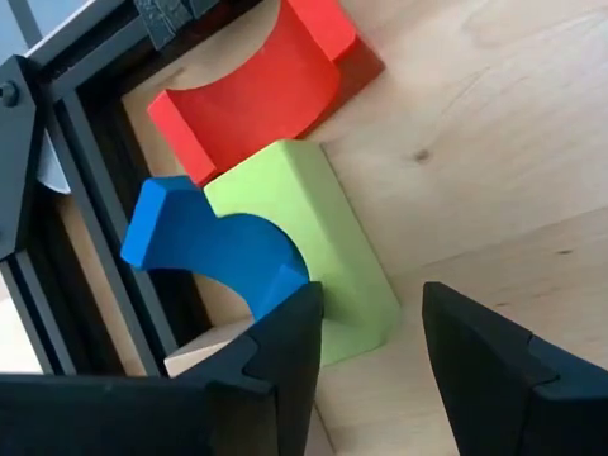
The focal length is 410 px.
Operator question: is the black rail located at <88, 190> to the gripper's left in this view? yes
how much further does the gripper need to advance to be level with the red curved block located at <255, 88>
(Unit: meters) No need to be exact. The red curved block located at <255, 88> is 0.04 meters ahead.
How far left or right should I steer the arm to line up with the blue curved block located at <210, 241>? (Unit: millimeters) Roughly 44 millimeters to the left for the blue curved block located at <210, 241>.
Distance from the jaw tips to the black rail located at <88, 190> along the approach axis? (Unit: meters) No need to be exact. About 0.05 meters.
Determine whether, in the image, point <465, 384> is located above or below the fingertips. Point <465, 384> appears below the fingertips in the image.
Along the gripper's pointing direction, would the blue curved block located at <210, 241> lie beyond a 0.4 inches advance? yes
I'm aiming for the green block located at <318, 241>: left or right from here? Easy: left.
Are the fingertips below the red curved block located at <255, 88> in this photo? Yes.
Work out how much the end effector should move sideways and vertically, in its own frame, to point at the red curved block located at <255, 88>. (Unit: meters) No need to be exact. To center the red curved block located at <255, 88> on the tool axis, the gripper moves 0.03 meters to the left and 0.05 meters up.
